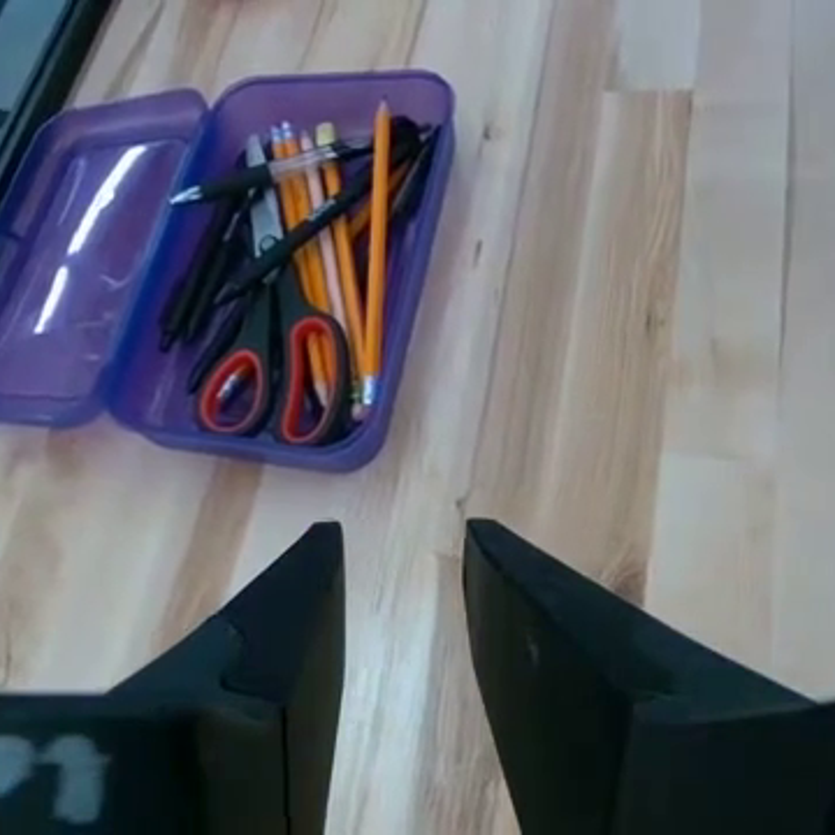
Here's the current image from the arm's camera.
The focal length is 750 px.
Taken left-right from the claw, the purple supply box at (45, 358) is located 7.0in left.
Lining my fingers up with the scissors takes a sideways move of 1.9in left.
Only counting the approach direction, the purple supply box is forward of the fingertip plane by 12.4in.
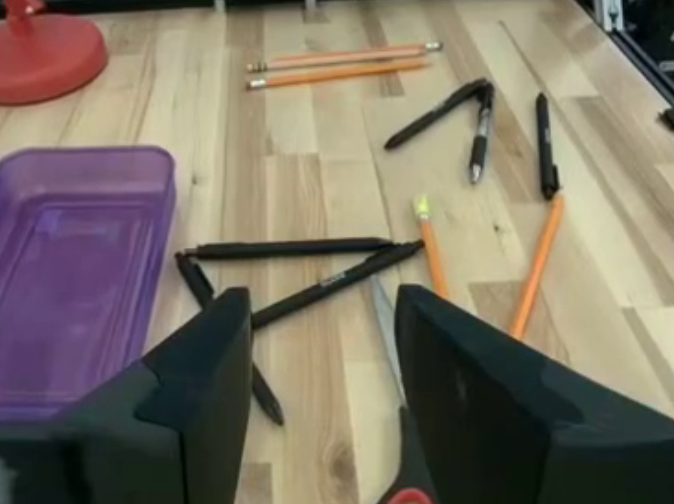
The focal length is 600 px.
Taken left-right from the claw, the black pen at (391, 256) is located 2.7in right.
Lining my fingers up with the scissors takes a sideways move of 2.2in right.
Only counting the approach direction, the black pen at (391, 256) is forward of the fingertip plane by 10.8in.
